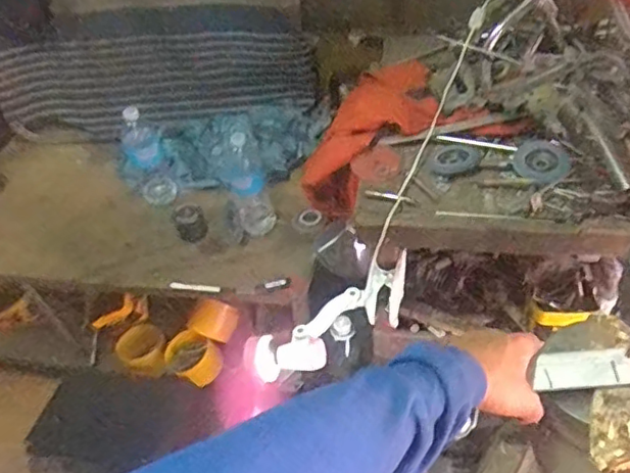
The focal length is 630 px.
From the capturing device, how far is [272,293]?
1307 mm

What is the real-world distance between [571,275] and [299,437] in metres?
0.855

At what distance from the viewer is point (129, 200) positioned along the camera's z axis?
1535mm

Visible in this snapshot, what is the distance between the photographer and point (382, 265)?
1033 mm

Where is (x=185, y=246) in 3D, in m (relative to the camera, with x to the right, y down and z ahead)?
(-0.292, 0.023, 1.459)

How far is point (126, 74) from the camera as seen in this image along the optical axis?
1585mm

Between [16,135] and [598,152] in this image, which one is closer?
[598,152]

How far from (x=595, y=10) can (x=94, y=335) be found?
1329 millimetres

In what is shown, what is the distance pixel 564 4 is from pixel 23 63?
123.8 cm

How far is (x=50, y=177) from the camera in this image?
1.647 m

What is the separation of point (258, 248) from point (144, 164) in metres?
0.338

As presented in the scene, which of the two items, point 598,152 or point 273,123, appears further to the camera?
point 273,123

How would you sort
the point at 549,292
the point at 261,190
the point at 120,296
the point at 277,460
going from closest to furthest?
the point at 277,460 < the point at 549,292 < the point at 261,190 < the point at 120,296

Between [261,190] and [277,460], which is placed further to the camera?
[261,190]

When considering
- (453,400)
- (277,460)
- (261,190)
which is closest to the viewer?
(277,460)

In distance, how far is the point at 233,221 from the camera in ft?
4.649

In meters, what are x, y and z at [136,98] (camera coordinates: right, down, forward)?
(-0.436, -0.339, 1.599)

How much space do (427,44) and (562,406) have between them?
0.926 meters

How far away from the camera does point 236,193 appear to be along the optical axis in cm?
138.4

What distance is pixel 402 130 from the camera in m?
1.091

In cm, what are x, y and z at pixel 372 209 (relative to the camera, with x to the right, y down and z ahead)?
(9.2, -4.2, 100.0)

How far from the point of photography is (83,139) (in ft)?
5.565

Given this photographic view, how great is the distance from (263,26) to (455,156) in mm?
693
